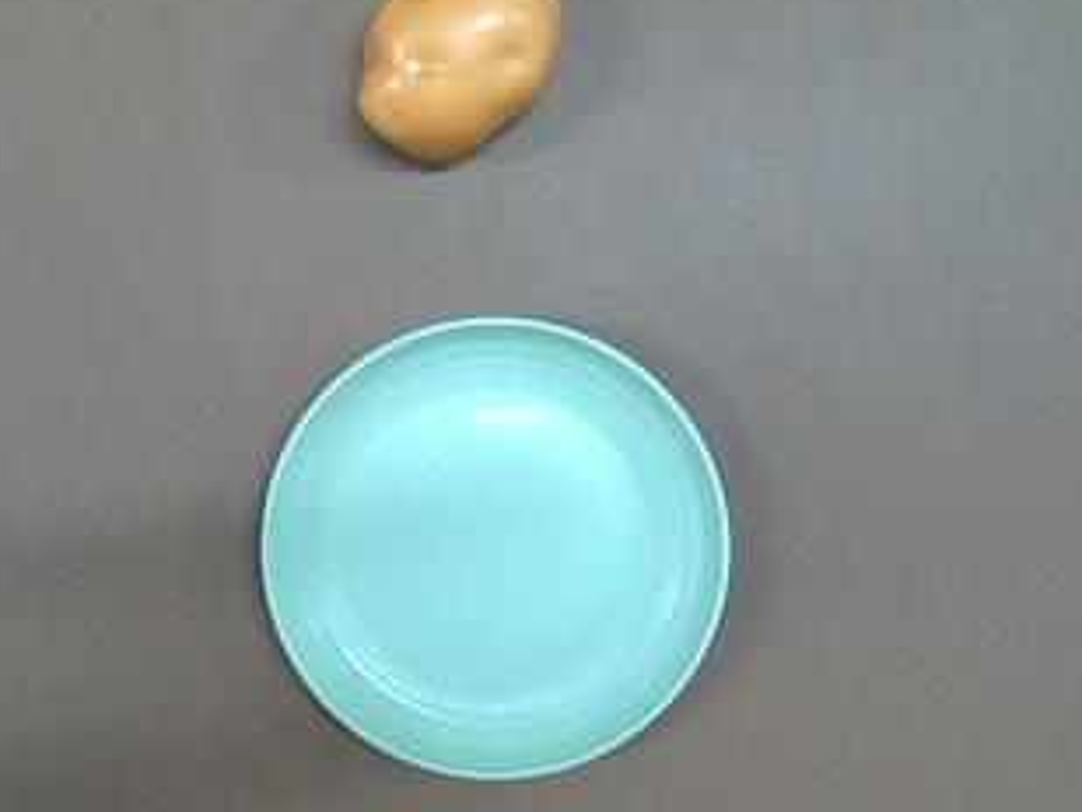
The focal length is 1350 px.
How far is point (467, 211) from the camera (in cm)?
56.6
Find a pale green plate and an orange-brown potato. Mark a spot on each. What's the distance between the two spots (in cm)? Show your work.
Pale green plate: at (491, 547), depth ≈ 58.5 cm
Orange-brown potato: at (467, 43), depth ≈ 50.5 cm
Difference across the image ≈ 18.7 cm
Depth difference = 58.5 − 50.5 = 8.0 cm
Straight-line distance = √(difference across the image² + depth difference²) = √(18.7² + 8.0²) = 20.3 cm
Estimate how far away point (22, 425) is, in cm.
58.7
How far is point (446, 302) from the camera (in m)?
0.573
